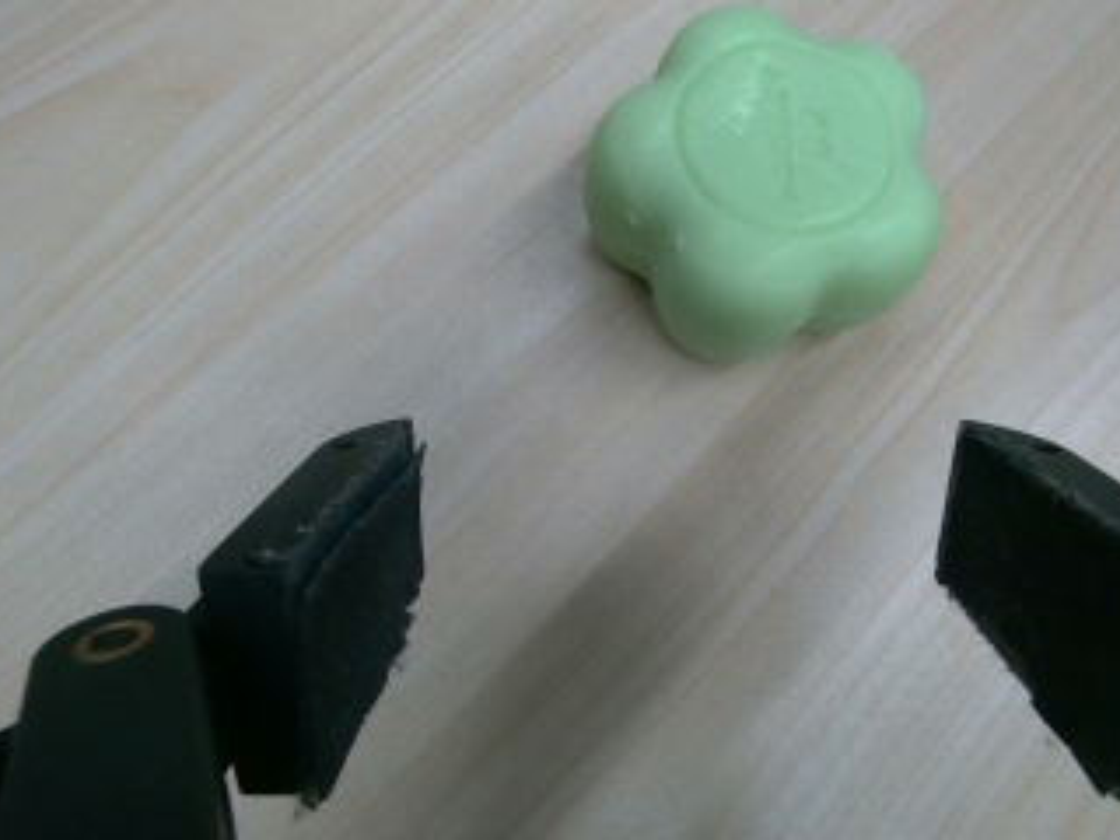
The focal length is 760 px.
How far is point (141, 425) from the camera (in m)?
0.146
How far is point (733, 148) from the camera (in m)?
0.129
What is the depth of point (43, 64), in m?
0.164
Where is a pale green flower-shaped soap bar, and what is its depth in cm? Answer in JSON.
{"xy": [761, 204], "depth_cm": 12.7}
